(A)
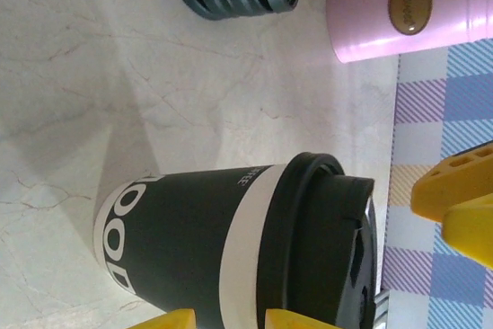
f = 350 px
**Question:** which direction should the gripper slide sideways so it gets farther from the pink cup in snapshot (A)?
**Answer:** left

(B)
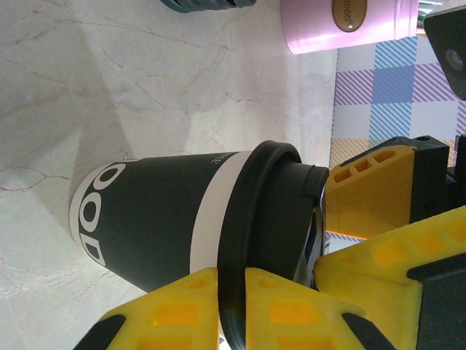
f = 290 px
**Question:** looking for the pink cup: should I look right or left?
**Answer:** right

